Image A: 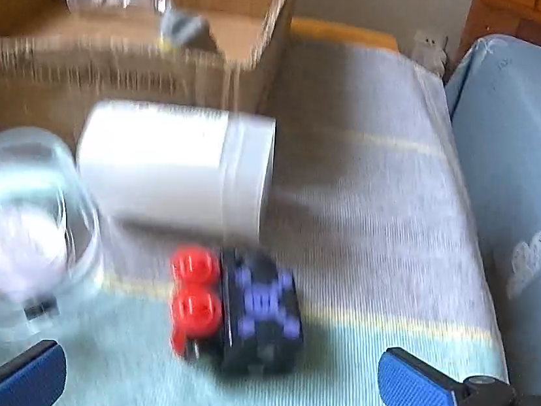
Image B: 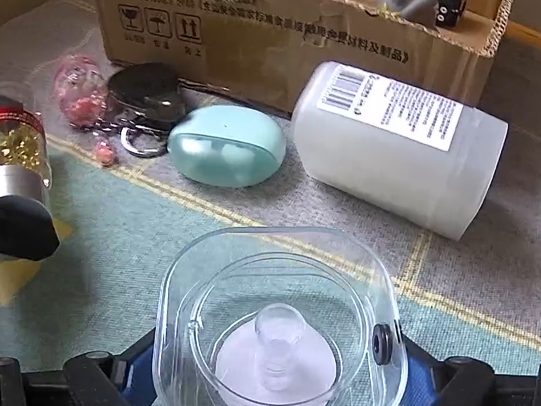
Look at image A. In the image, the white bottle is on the left.
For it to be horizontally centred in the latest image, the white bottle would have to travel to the left.
